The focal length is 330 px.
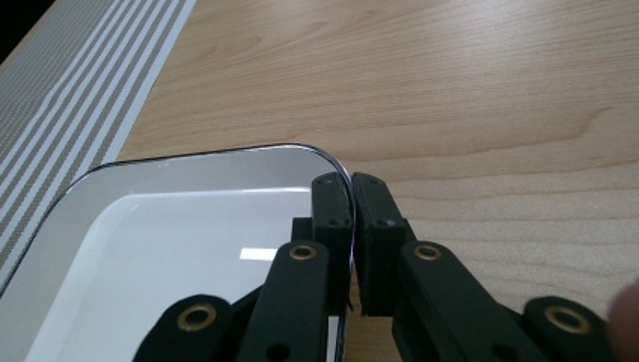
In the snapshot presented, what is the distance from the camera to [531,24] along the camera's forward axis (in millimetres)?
160

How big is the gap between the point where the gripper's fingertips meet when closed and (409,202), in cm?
3.9

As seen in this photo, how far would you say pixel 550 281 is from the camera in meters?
0.107

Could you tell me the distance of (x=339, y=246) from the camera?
7.8 centimetres

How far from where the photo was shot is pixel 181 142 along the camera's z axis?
213 mm

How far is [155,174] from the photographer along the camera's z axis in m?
0.171

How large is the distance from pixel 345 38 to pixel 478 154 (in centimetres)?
11.5

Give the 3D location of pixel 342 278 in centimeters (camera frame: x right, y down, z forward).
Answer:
(0.6, 2.3, 8.0)

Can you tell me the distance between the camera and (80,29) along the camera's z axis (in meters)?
0.388

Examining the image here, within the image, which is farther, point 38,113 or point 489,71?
point 38,113

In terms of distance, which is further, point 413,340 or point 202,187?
point 202,187

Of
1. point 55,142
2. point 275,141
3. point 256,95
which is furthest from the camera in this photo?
point 55,142

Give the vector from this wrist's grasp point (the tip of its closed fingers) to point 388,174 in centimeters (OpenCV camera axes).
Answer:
(2.3, -1.2, 3.6)

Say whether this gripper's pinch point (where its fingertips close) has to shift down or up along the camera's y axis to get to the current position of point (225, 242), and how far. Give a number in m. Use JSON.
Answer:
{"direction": "down", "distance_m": 0.019}

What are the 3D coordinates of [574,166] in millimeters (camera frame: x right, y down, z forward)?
(97, -6, 122)

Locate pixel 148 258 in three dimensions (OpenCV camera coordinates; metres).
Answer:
(-0.085, 0.038, 0.163)

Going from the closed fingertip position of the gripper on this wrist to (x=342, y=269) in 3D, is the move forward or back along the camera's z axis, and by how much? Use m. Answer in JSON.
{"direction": "back", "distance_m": 0.033}

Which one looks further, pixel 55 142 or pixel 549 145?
pixel 55 142

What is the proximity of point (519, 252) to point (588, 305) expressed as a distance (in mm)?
23

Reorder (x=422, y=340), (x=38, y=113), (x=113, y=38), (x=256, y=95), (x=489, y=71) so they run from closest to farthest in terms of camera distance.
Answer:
1. (x=422, y=340)
2. (x=489, y=71)
3. (x=256, y=95)
4. (x=38, y=113)
5. (x=113, y=38)

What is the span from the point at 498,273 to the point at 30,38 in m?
0.604

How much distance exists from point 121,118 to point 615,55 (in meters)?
0.303

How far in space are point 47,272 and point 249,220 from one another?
0.361 ft

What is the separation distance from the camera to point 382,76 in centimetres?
17.9

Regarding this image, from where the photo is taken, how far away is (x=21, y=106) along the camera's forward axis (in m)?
0.341

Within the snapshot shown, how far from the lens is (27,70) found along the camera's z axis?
0.386 m

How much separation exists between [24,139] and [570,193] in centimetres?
40.8
